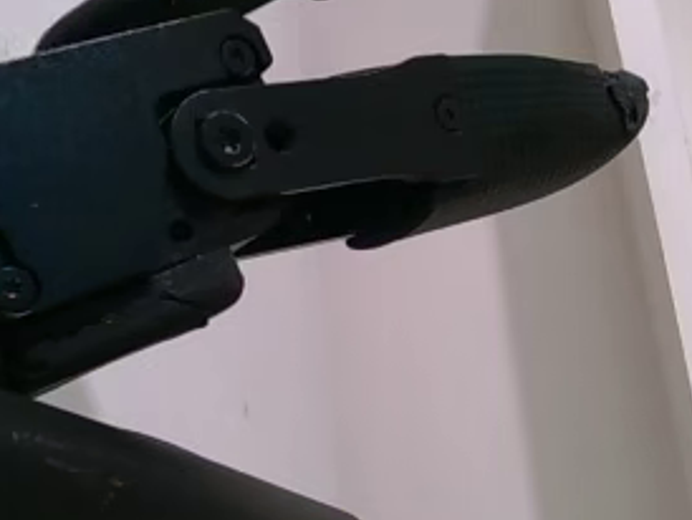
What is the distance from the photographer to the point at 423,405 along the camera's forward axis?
3.120 ft

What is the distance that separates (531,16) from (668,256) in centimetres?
42.7

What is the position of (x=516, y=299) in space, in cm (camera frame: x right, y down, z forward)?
(16.1, 3.8, 95.7)

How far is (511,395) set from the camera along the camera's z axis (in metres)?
0.929

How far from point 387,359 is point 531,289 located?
0.154 meters

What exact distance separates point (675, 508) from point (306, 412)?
37.7 centimetres

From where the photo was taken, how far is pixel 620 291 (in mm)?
928

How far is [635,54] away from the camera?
2.519 ft

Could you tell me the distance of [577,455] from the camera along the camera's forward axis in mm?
892

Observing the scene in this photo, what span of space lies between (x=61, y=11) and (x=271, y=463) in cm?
29.4

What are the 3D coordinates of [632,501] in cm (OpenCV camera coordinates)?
(24.6, 20.8, 86.4)

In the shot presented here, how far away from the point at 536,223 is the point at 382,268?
0.158m

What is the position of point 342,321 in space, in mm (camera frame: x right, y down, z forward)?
(-5, 62, 1000)

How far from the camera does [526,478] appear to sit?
0.899 m

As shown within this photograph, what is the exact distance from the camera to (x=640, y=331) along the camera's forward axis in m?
0.910

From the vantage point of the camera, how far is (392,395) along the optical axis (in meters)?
0.962

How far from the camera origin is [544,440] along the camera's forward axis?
906 mm
